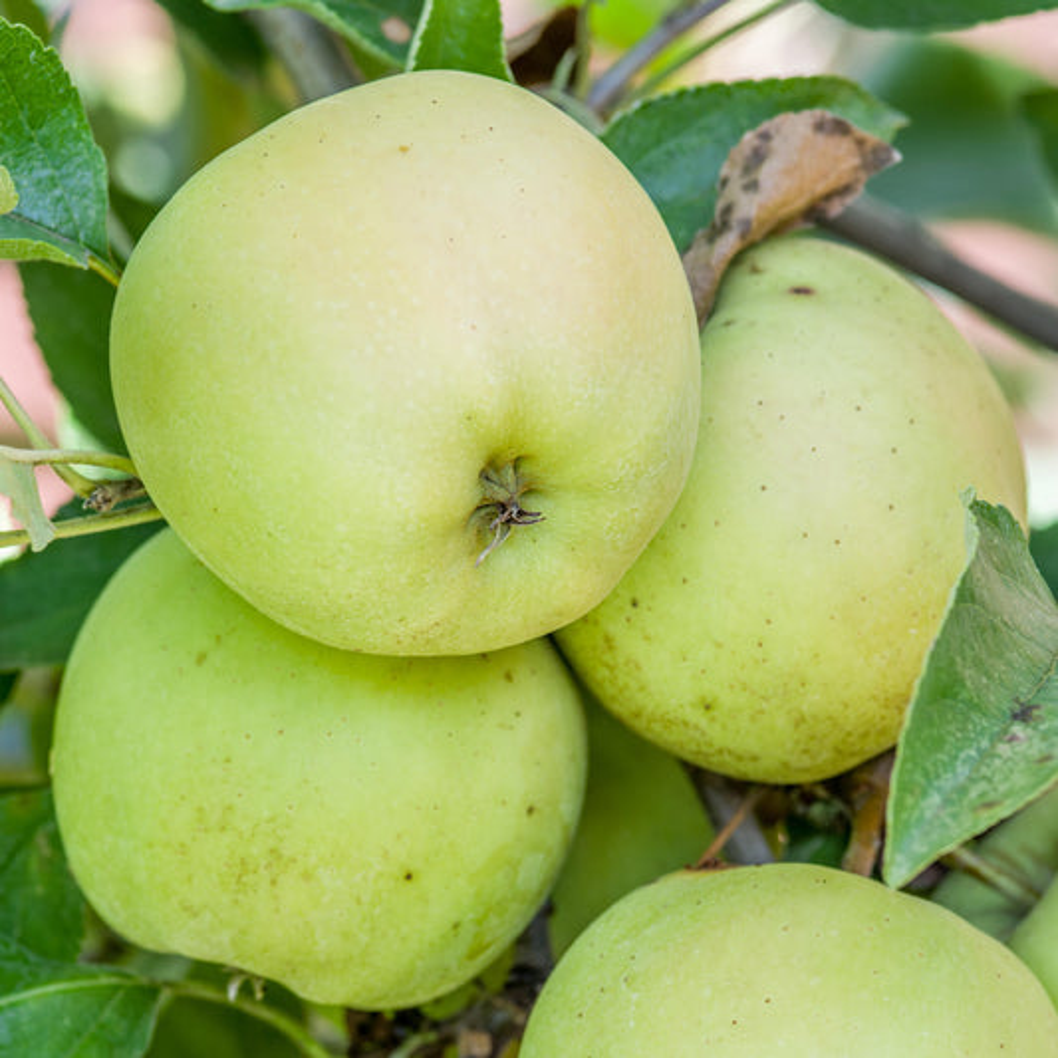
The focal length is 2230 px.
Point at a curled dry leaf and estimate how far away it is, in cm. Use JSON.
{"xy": [781, 187], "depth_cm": 33.6}
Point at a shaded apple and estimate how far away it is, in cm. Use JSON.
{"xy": [804, 523], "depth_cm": 30.7}
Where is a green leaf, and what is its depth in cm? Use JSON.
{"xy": [713, 130], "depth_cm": 34.5}
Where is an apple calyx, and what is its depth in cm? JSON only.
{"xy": [505, 503], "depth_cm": 28.7}
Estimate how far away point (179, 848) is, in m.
0.310
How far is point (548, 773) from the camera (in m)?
0.324
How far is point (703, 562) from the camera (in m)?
0.312
